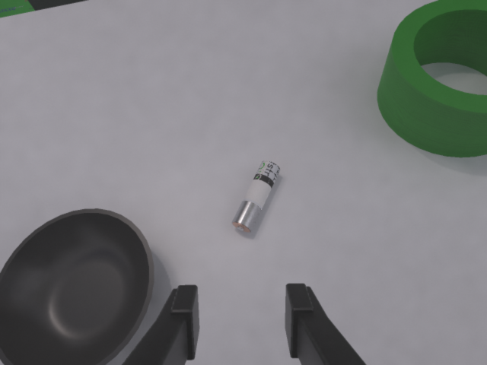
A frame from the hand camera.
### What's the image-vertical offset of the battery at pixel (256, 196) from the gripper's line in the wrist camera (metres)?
Up by 0.002 metres.

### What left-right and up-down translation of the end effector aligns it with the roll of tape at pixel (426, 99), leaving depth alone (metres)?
Right by 0.114 metres; up by 0.065 metres.

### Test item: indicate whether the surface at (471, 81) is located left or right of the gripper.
Right.

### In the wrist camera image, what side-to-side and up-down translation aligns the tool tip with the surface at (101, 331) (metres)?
Left by 0.085 metres; down by 0.072 metres.

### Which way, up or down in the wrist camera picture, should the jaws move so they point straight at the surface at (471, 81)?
Up.

